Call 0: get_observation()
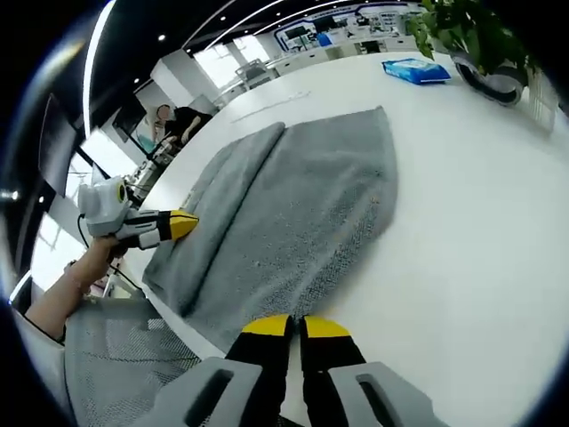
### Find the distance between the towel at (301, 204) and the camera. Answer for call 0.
18.4 centimeters

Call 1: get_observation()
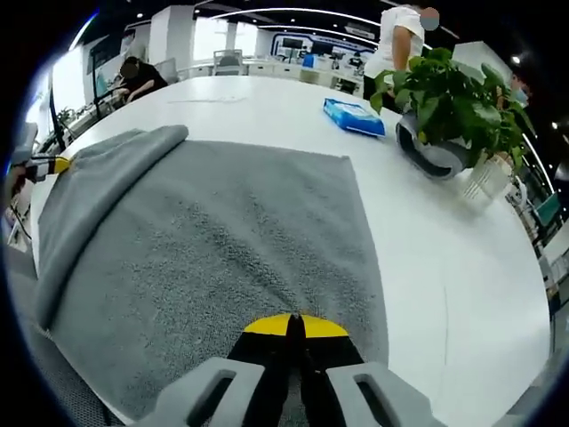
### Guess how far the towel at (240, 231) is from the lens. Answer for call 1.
15.0 centimeters

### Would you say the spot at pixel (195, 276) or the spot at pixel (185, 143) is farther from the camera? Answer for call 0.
the spot at pixel (185, 143)

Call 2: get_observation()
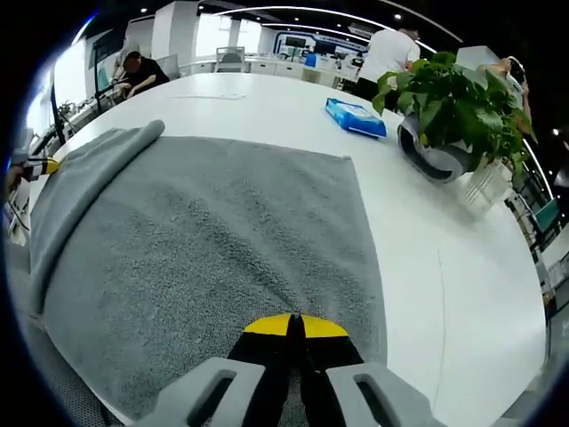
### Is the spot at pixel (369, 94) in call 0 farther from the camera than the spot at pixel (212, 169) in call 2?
yep

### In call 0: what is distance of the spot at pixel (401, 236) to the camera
12.7 centimeters

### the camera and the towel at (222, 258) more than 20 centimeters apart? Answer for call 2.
nope

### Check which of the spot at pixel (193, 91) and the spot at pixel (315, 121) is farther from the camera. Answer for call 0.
the spot at pixel (193, 91)

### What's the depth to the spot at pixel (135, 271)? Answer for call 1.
11.1 centimeters

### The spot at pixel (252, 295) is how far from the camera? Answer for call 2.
12.0 centimeters

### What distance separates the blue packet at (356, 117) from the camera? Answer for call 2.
33.8 centimeters

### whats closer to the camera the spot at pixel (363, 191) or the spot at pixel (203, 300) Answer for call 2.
the spot at pixel (203, 300)

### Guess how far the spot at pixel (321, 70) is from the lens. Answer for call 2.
206.3 centimeters

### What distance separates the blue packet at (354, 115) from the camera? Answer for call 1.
33.9 centimeters

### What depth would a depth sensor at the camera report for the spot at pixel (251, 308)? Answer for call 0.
14.4 centimeters

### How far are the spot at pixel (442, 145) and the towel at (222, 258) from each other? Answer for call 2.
38.9 centimeters

